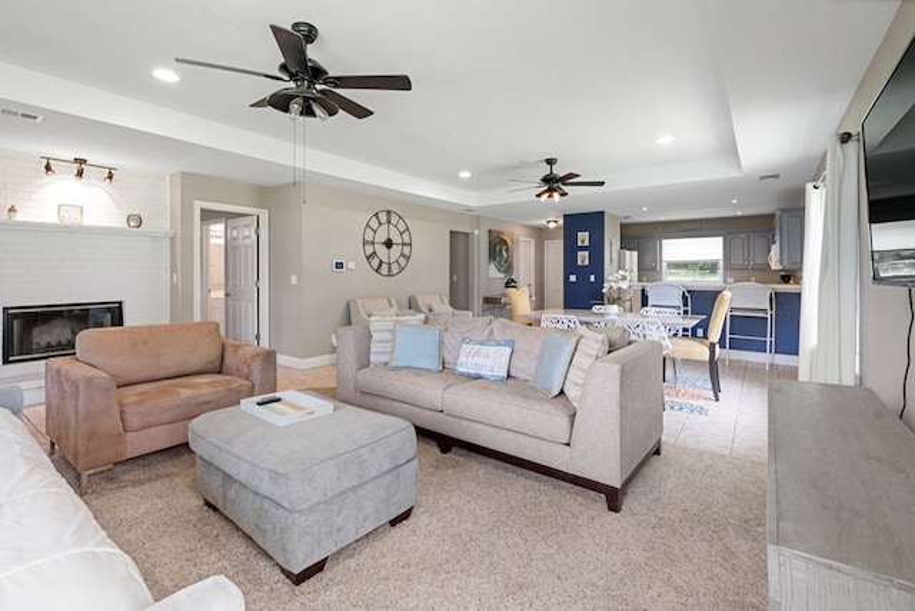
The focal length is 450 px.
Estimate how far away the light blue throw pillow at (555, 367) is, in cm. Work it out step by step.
Edge pixels: (570, 331), (549, 396)
Physical span ~ 41.1 cm
Span in the image = sqrt((570 - 549)**2 + (396 - 331)**2) = 68 px
Distance from the camera = focal length * physical span / span in the image = 450 * 41.1 / 68 = 272.0 cm
